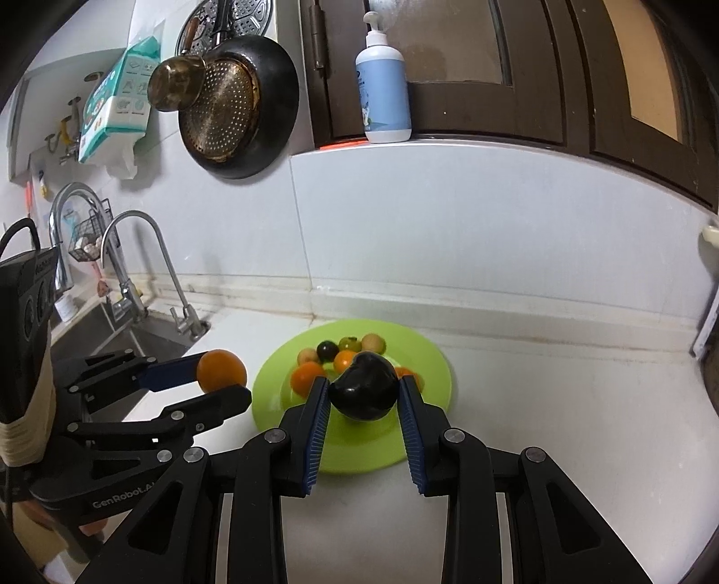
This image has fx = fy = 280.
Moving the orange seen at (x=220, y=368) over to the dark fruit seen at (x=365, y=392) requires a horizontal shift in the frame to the right.
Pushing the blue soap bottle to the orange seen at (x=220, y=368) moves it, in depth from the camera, closer
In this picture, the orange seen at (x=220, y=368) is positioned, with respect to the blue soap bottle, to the left.
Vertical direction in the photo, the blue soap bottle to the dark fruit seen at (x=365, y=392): down.
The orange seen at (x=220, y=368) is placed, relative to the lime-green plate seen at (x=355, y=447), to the left in this shot.
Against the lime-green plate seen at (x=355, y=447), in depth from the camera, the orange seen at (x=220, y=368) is closer.
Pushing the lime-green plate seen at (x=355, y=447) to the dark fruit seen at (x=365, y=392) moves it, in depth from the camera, closer
